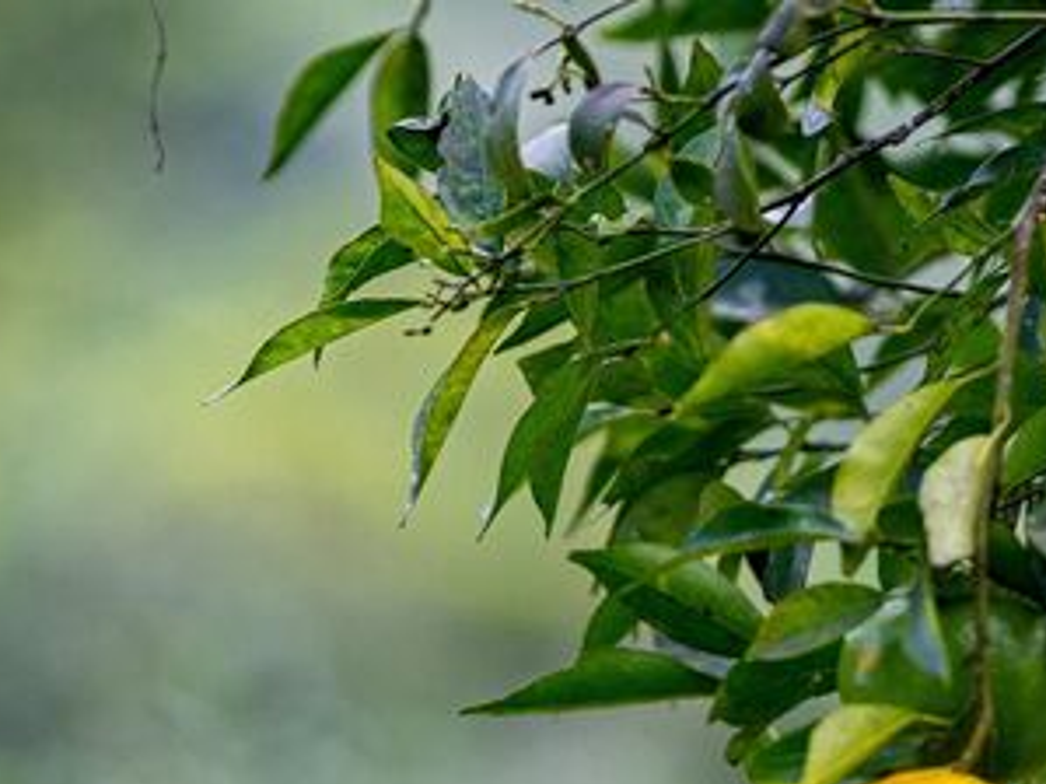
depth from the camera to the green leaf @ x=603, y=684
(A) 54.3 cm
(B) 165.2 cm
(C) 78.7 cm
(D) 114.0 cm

D

